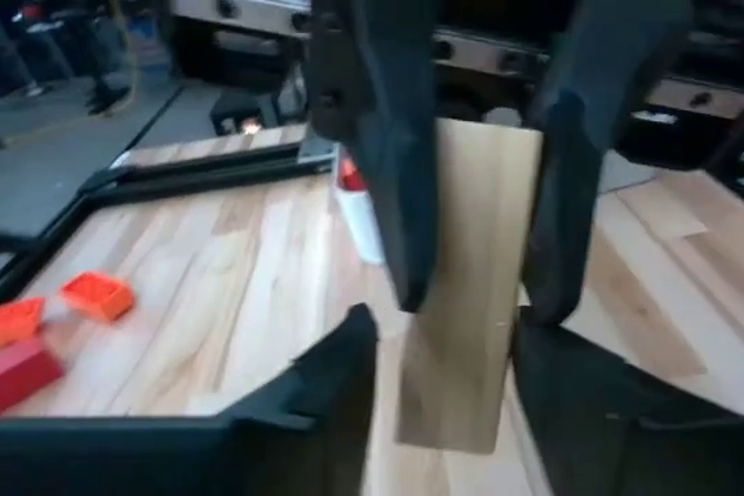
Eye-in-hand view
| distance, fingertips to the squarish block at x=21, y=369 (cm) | 37.6 |
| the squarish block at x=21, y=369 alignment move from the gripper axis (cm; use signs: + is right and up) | (-29.6, -14.1) |
